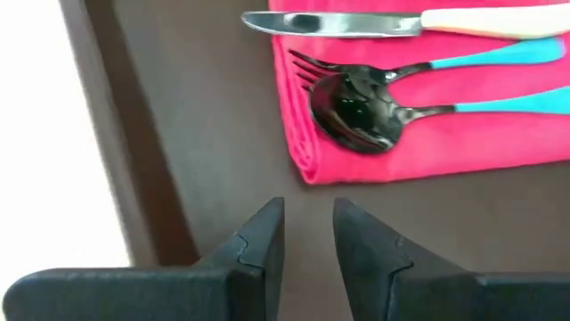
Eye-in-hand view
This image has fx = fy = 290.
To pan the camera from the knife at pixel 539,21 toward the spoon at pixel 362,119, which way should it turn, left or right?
Left

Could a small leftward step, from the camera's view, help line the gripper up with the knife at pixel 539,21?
No

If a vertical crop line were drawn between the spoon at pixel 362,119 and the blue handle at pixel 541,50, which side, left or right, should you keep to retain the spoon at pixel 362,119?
Left

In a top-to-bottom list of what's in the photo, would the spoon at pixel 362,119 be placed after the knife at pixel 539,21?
Yes

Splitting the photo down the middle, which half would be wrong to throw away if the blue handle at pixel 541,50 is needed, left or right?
Right

